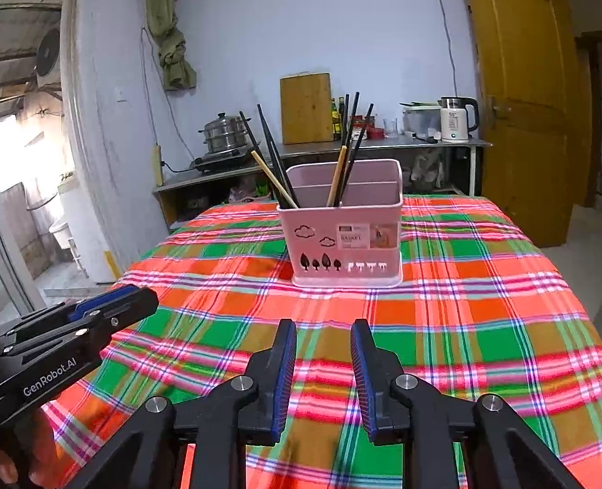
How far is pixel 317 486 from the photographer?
0.148 meters

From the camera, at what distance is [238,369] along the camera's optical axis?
26.5 centimetres

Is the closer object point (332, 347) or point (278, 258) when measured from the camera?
point (332, 347)

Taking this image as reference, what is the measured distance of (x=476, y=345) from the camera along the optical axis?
0.227m

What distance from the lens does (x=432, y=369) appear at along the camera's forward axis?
0.724ft

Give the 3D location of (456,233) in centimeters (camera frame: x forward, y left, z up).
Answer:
(41.4, -25.1, 2.0)

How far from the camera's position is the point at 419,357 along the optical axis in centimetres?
23.7

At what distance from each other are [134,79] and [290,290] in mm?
1613

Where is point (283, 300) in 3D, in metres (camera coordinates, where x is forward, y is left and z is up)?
(0.354, 0.023, -0.071)

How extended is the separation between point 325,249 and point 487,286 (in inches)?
8.38

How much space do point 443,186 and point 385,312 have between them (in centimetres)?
159.5

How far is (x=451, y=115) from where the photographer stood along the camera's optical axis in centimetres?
115.9

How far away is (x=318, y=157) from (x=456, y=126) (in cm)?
81.5

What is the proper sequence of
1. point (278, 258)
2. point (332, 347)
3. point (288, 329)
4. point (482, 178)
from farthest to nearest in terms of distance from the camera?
point (482, 178)
point (278, 258)
point (332, 347)
point (288, 329)

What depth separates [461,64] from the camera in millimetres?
1356

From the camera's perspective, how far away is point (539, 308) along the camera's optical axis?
23.4 cm

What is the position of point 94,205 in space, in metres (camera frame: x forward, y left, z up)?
(1.189, 1.082, 0.216)

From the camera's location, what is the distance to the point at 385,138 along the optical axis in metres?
1.535

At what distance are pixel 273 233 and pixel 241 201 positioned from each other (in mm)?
1028

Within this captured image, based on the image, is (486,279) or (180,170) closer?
(486,279)

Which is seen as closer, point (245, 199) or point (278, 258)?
point (278, 258)

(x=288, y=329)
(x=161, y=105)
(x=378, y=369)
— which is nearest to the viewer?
(x=378, y=369)

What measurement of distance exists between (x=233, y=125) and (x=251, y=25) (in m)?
0.762
